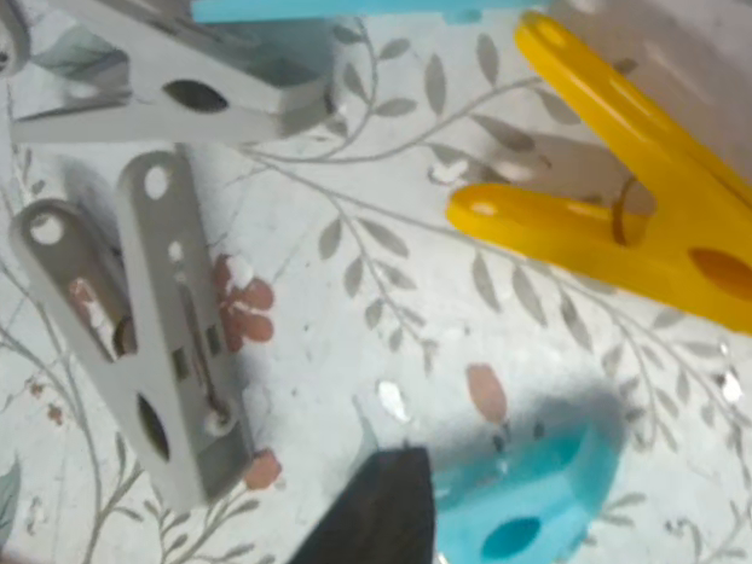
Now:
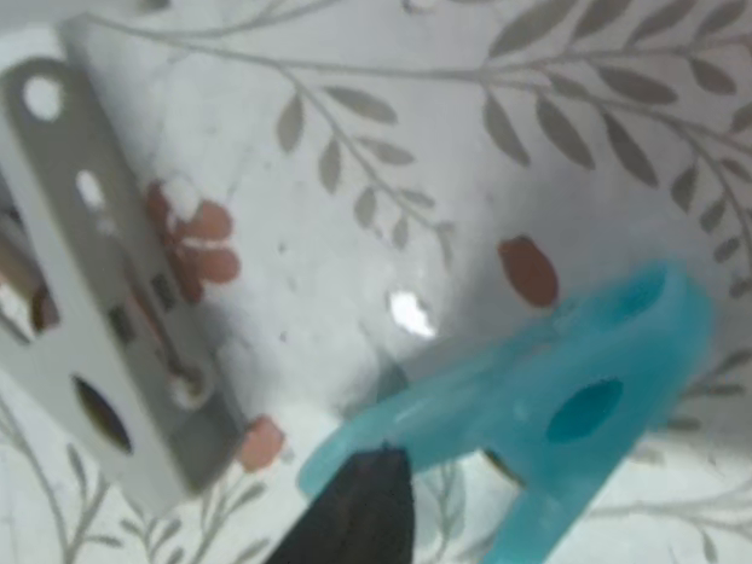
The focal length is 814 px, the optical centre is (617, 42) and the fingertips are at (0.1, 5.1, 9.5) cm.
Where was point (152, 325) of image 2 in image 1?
[201, 366]
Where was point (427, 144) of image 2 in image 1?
[427, 279]
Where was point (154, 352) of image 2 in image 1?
[199, 388]
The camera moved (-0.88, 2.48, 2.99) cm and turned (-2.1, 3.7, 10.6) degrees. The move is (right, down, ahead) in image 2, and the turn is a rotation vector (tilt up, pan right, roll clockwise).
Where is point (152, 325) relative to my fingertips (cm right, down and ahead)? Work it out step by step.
Match in image 1: (201, 366)
Lens distortion: small, but non-square pixels can throw off triangulation
Depth by eye ≈ 10.6 cm
Right of the camera ≈ -6.1 cm
Down from the camera ≈ 3.5 cm
From the fingertips = (right, down, depth) - fingertips = (-6.1, 3.5, 10.6) - (0.1, 5.1, 9.5) = (-6.2, -1.6, 1.1) cm
Between the fingers? no
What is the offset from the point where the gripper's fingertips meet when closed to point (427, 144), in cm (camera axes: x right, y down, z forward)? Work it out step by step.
Match in image 1: (427, 279)
Lens distortion: small, but non-square pixels can throw off triangulation
Depth by eye ≈ 10.0 cm
Right of the camera = (x - centre x) × depth / focal length = (427 - 617) × 10.0 / 814 = -2.3 cm
Down from the camera = (y - centre y) × depth / focal length = (144 - 42) × 10.0 / 814 = 1.3 cm
From the fingertips = (right, down, depth) - fingertips = (-2.3, 1.3, 10.0) - (0.1, 5.1, 9.5) = (-2.4, -3.8, 0.5) cm
Between the fingers? no
